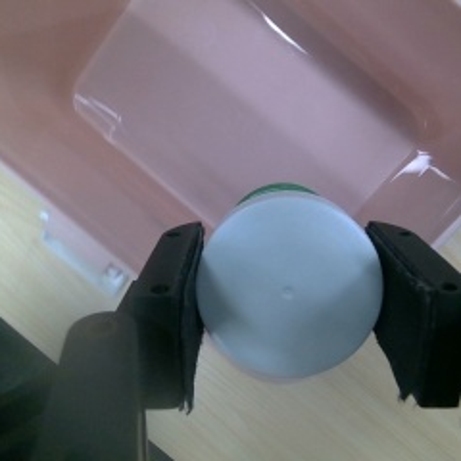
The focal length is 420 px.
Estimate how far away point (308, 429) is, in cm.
31.6
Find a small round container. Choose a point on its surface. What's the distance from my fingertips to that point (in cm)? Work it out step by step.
Where the fingertips would meet: at (280, 254), depth ≈ 11.2 cm
Small round container: at (289, 275), depth ≈ 8.7 cm
Forward = object depth - fingertip depth = 8.7 - 11.2 = -2.5 cm
Right of the fingertips ≈ 0.0 cm
Down from the fingertips ≈ 0.3 cm
Straight-line distance = sqrt(forward^2 + right^2 + down^2) = sqrt((-2.5)^2 + 0.0^2 + 0.3^2) = 2.5 cm
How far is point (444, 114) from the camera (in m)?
0.238
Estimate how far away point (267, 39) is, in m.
0.269
